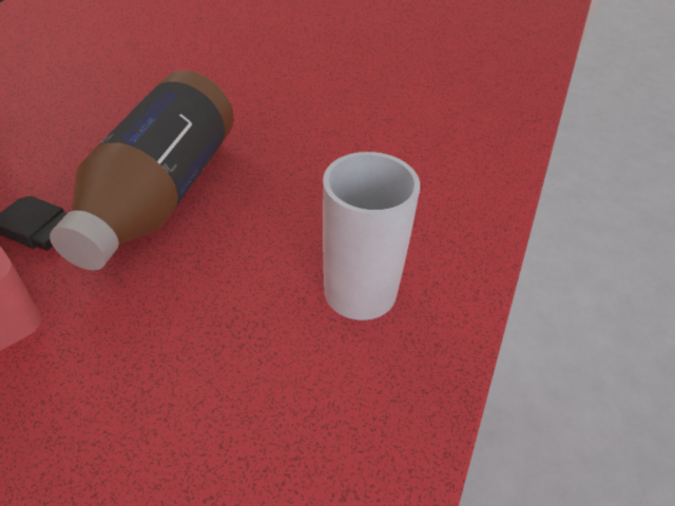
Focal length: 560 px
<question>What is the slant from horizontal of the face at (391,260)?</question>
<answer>Around 88°</answer>
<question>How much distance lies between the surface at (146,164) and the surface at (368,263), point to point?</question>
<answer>Around 13.4 centimeters</answer>
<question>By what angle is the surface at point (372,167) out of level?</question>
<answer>Around 90°</answer>
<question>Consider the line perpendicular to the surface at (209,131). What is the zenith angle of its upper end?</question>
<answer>Around 73°</answer>
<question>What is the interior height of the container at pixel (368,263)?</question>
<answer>Around 6.9 centimeters</answer>
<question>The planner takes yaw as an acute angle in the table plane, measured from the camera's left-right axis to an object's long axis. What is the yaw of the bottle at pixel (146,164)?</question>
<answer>Around 75°</answer>
